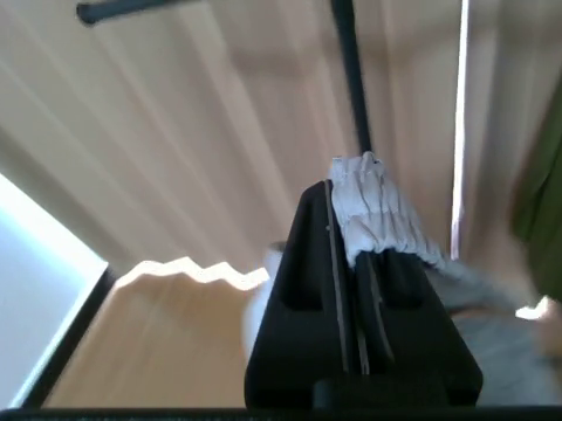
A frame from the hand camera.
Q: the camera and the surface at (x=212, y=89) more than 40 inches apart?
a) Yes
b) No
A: b
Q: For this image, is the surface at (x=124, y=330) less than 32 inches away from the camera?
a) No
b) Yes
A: a
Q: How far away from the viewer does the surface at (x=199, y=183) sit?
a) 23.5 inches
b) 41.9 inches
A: b
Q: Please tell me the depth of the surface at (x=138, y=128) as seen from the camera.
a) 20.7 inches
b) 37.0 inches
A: b
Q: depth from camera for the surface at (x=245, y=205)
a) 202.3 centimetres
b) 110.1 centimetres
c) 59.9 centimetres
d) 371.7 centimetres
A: b
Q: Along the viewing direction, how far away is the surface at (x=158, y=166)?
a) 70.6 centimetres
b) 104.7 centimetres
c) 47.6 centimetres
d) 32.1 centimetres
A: b
